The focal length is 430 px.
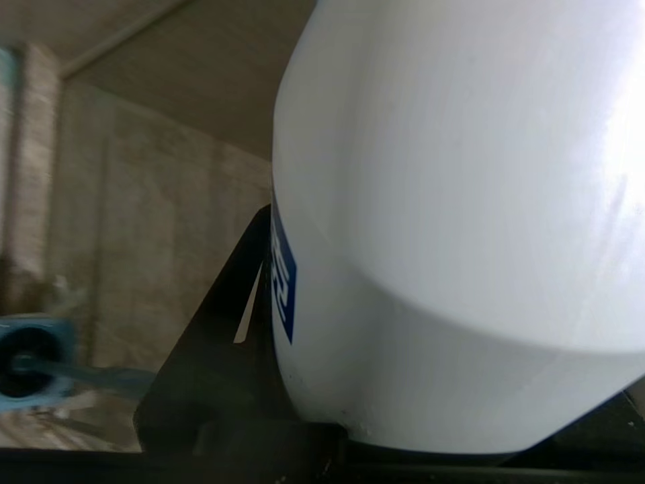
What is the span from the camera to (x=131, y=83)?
2.013 feet

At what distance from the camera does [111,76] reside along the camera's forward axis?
2.029 feet

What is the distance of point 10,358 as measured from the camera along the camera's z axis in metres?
0.499

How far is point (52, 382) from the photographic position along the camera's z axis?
0.521 m

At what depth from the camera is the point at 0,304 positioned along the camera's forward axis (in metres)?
0.589

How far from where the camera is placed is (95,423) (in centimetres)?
53.3

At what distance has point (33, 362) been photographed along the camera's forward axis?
0.511 m

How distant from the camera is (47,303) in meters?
0.608
